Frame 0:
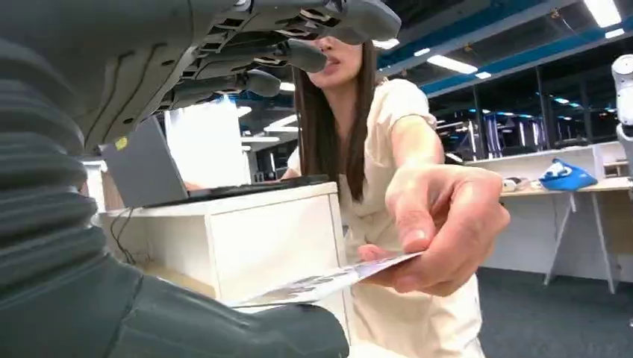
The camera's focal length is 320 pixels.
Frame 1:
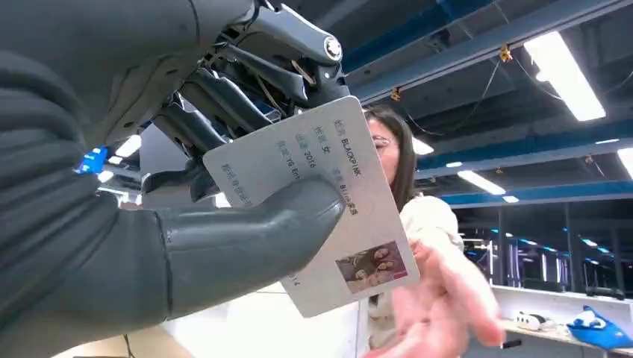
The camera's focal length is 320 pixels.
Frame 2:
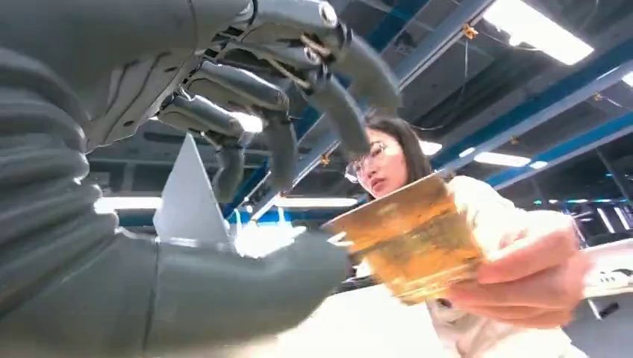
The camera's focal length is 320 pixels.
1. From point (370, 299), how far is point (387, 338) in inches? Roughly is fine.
2 inches.
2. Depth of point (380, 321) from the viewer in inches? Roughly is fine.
15 inches.
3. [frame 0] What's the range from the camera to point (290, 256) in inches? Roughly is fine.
18 inches.
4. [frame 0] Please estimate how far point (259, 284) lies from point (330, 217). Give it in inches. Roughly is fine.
6 inches.
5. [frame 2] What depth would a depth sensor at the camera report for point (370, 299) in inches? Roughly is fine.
15 inches.
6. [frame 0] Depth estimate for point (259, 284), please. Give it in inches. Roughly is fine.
17 inches.
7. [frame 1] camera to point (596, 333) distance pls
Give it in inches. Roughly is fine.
63 inches.
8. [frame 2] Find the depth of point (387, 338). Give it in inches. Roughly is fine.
15 inches.
